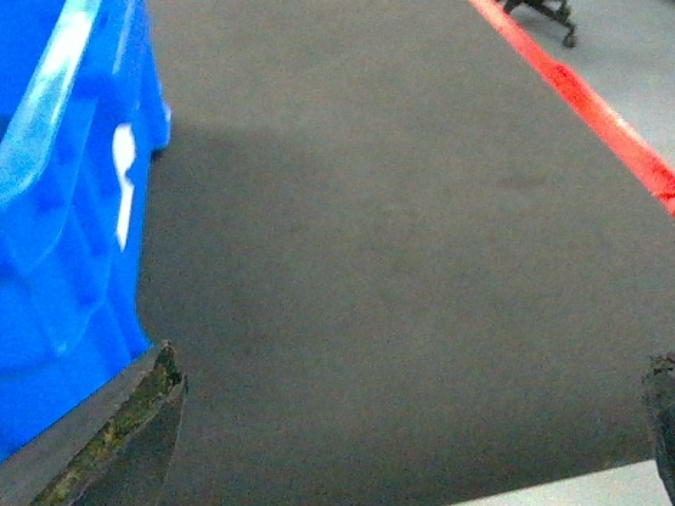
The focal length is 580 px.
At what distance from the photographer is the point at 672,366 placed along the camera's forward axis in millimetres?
94

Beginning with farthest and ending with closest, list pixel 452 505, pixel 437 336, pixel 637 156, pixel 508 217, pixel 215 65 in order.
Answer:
pixel 215 65 > pixel 637 156 > pixel 508 217 > pixel 437 336 > pixel 452 505

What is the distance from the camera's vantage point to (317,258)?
14.97 inches

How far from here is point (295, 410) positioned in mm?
305

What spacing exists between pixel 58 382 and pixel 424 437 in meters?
0.179

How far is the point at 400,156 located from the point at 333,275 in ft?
0.479

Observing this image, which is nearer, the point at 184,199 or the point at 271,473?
the point at 271,473

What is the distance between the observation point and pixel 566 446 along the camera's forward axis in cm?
30.6

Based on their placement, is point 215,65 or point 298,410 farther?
point 215,65

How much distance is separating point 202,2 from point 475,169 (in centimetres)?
43.8

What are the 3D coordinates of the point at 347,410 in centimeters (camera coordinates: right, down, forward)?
(0.6, 8.4, 30.7)

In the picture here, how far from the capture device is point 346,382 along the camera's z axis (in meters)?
0.317

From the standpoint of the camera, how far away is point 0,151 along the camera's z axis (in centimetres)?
16.6

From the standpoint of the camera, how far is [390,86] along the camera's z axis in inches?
21.90

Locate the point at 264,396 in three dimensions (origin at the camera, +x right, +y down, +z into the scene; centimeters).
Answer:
(-3.8, 7.6, 31.0)

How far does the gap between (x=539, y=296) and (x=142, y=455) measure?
318mm

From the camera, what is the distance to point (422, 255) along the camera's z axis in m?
0.386

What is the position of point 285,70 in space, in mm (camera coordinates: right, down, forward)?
(-52, -183, 574)

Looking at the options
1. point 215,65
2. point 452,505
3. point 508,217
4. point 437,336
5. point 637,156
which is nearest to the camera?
point 452,505

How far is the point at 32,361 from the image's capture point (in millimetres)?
198

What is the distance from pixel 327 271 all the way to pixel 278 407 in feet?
0.324

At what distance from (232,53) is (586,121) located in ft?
1.183

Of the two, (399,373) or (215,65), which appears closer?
(399,373)
